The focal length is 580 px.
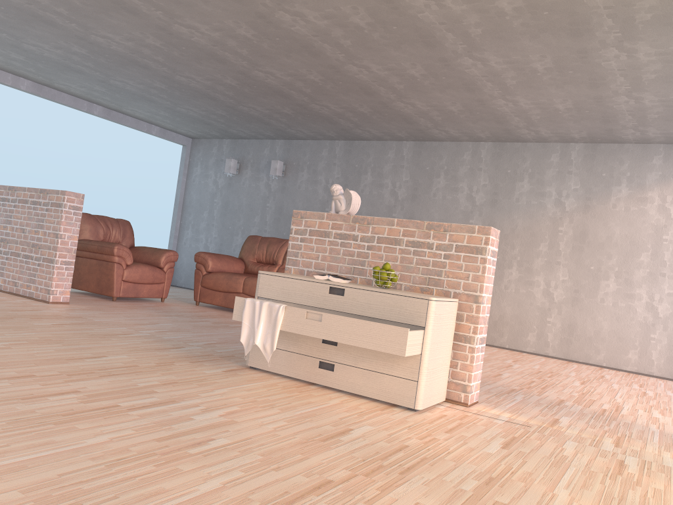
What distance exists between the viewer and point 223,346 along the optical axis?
4.31 meters

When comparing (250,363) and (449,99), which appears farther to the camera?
(449,99)

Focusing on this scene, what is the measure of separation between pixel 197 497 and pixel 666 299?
5.88 m

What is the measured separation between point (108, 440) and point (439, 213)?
5910 millimetres

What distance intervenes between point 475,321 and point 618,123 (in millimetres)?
3478

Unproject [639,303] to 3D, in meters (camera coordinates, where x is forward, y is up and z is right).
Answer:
(6.22, -0.54, 3.23)

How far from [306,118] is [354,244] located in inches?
149

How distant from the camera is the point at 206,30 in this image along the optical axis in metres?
4.77

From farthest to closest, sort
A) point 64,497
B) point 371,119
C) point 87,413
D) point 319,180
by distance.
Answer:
point 319,180 → point 371,119 → point 87,413 → point 64,497

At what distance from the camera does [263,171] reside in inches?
350

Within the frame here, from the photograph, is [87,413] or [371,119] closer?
[87,413]

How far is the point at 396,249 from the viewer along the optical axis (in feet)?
12.1

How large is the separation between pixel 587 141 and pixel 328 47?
3.43 m

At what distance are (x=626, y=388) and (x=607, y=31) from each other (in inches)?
117

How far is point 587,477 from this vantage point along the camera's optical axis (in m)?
2.35

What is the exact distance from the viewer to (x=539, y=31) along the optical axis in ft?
13.0

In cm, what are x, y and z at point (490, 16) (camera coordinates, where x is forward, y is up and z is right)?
(384, 155, 102)

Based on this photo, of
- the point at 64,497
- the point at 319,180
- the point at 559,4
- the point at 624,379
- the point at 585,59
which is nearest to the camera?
the point at 64,497

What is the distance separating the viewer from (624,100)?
16.6 ft

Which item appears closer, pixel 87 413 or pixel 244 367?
pixel 87 413

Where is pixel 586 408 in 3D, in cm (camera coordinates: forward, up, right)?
(386, -103, 166)

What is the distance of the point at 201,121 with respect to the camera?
829 cm

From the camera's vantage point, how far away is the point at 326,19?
167 inches
